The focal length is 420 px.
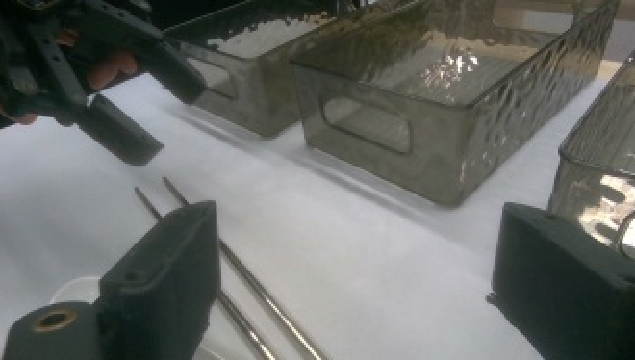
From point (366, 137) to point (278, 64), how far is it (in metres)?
0.110

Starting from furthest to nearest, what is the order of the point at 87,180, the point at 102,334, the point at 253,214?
the point at 87,180 → the point at 253,214 → the point at 102,334

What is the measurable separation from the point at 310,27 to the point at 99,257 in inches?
16.20

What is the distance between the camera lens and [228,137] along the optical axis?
15.71 inches

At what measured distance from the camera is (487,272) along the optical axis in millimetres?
238

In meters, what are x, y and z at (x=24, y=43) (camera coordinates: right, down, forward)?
(-0.148, -0.069, 0.214)

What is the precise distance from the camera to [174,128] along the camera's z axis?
0.429 metres

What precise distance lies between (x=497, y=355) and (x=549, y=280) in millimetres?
142

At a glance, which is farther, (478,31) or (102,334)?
(478,31)

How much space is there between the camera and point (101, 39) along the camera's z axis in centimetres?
26.2

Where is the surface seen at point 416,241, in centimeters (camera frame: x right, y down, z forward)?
(6.3, 3.9, 26.4)

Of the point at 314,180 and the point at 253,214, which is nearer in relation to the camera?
the point at 253,214

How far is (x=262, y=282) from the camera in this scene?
0.253m

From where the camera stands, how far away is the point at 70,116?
0.706 feet

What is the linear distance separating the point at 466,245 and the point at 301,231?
0.351 feet

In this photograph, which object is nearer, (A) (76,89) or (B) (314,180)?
(A) (76,89)

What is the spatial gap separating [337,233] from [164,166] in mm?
183

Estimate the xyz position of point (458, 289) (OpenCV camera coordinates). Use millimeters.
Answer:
(79, 61, 231)

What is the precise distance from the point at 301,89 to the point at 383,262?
0.155 metres

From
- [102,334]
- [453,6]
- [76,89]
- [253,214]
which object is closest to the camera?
[102,334]

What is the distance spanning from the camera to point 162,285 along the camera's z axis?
6.4 centimetres

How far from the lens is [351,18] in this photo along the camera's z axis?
0.408 m

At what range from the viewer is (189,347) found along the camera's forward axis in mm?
77
